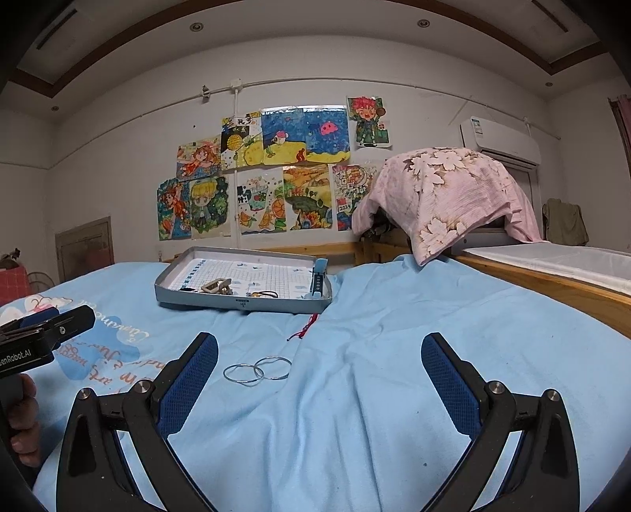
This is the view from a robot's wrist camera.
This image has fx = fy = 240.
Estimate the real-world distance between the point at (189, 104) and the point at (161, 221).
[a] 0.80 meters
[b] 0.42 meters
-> a
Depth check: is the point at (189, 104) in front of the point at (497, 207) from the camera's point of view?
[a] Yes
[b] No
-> b
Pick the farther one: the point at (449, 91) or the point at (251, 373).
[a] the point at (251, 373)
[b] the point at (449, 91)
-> b
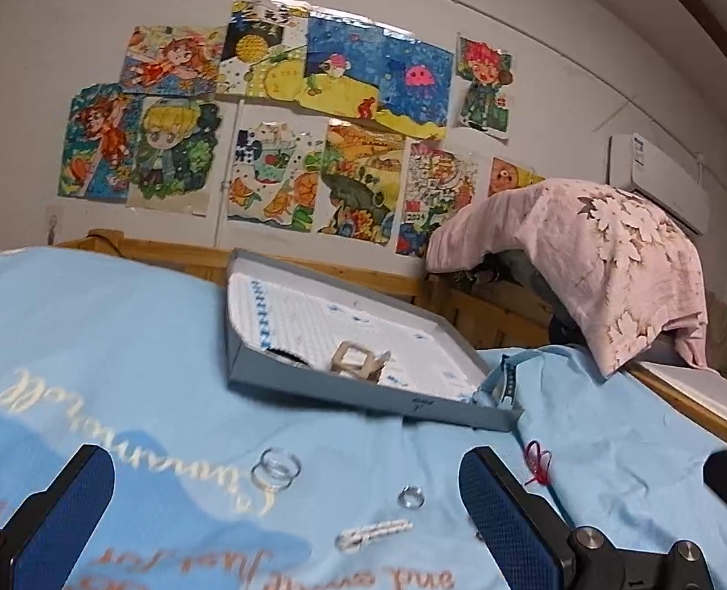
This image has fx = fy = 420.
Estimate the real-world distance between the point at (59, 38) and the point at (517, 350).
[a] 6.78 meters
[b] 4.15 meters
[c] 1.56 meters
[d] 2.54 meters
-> c
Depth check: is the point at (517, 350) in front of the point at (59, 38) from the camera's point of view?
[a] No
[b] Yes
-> b
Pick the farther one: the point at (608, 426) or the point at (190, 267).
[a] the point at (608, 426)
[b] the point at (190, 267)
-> b
